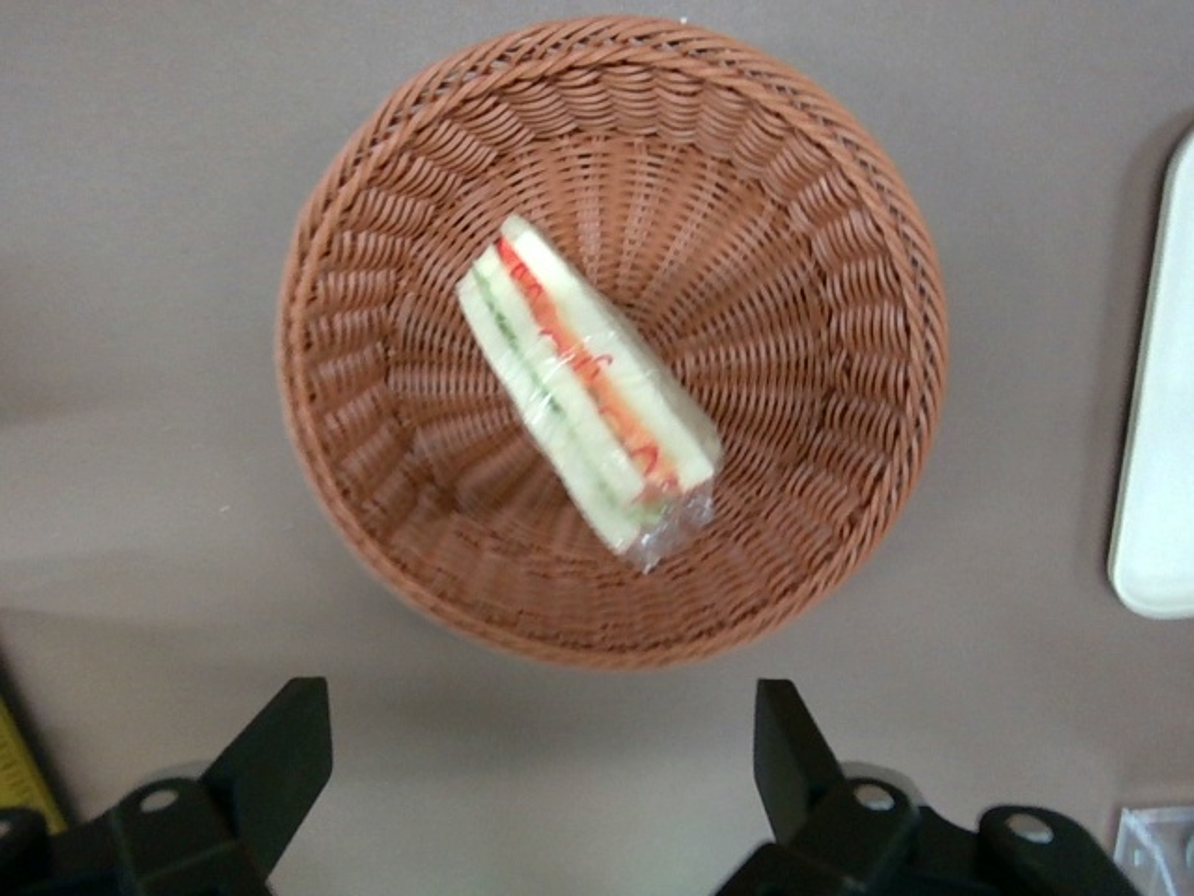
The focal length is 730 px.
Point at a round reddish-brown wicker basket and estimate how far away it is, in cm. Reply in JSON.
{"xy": [821, 224], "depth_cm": 31.7}
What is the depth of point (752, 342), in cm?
34.9
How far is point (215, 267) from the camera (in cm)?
35.6
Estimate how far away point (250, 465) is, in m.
0.39
